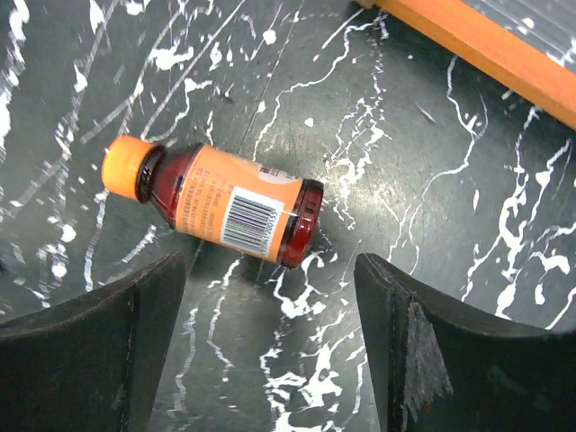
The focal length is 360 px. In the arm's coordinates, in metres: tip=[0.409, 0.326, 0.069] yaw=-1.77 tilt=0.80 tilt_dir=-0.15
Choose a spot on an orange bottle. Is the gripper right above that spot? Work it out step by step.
Orange bottle: pixel (248, 207)
Where the gripper would land: (270, 255)
Error right in the picture ≈ -0.008 m
Error up in the picture ≈ 0.022 m
Picture right, in the arm's axes = (cos(yaw), sin(yaw)) = (cos(-1.77), sin(-1.77)) = (-0.198, -0.980)
Picture up, in the arm's axes = (-sin(yaw), cos(yaw)) = (0.980, -0.198)
Move = error right × picture right + error up × picture up = -0.008 × (-0.198, -0.980) + 0.022 × (0.980, -0.198) = (0.023, 0.003) m
Goal = tip + move = (0.409, 0.326) + (0.023, 0.003) = (0.432, 0.329) m
Distance to move = √(0.023² + 0.003²) = 0.023 m
Lined up (within 0.02 m)? 0.023 ≥ 0.02, so no
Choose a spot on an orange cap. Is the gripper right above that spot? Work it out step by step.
Orange cap: pixel (129, 150)
Where the gripper would land: (270, 255)
Error right in the picture ≈ -0.063 m
Error up in the picture ≈ 0.046 m
Picture right, in the arm's axes = (cos(yaw), sin(yaw)) = (cos(-1.77), sin(-1.77)) = (-0.198, -0.980)
Picture up, in the arm's axes = (-sin(yaw), cos(yaw)) = (0.980, -0.198)
Move = error right × picture right + error up × picture up = -0.063 × (-0.198, -0.980) + 0.046 × (0.980, -0.198) = (0.058, 0.053) m
Goal = tip + move = (0.409, 0.326) + (0.058, 0.053) = (0.467, 0.379) m
Distance to move = √(0.058² + 0.053²) = 0.079 m
Lined up (within 0.02 m)? 0.079 ≥ 0.02, so no
